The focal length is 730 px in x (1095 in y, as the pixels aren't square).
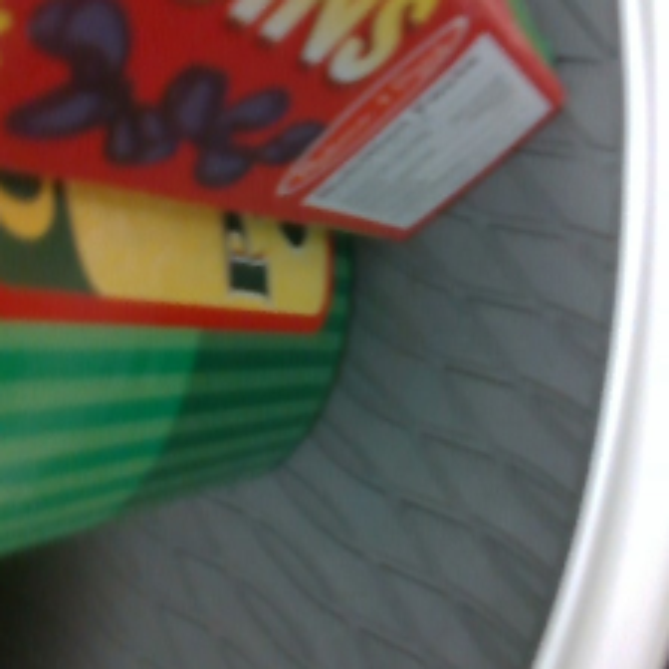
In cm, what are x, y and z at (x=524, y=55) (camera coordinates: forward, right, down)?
(10.3, 2.5, -2.6)

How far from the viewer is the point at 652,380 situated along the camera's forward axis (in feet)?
0.388

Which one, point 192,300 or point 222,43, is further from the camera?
point 192,300

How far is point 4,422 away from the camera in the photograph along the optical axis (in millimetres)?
81

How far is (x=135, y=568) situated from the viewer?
0.176 meters

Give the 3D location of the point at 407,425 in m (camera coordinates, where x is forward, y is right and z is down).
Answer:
(0.143, 0.012, 0.012)

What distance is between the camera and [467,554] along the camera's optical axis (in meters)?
0.138

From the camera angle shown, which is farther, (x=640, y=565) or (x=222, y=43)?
(x=640, y=565)

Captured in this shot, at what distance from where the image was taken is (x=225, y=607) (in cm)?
16.4

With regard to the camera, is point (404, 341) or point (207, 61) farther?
point (404, 341)

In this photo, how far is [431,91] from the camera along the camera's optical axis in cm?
9.6

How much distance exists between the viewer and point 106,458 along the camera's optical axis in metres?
0.098

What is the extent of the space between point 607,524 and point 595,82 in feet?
0.163

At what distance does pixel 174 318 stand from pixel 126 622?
9.6cm

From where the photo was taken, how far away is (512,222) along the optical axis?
0.133 m

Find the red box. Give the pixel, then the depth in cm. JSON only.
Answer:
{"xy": [285, 91], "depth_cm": 7.8}

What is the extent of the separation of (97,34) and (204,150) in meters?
0.021

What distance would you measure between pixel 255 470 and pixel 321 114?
2.77 inches
